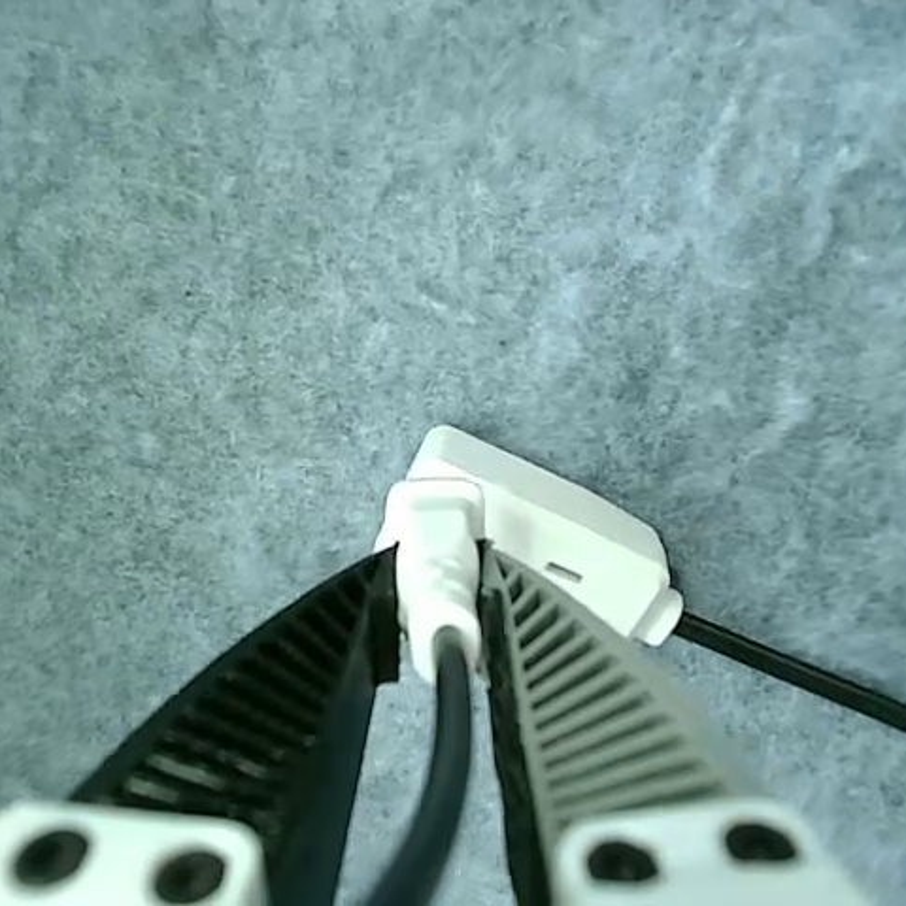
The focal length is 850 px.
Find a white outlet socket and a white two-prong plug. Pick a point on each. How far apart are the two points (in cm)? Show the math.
White outlet socket: at (563, 538), depth ≈ 14.5 cm
White two-prong plug: at (435, 538), depth ≈ 12.7 cm
Difference across the image ≈ 2.2 cm
Depth difference = 14.5 - 12.7 = 1.8 cm
Distance = sqrt(difference across the image^2 + depth difference^2) = sqrt(2.2^2 + 1.8^2) = 2.8 cm
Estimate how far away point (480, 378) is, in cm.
15.8
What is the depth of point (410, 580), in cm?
12.2
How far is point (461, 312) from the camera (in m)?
0.154
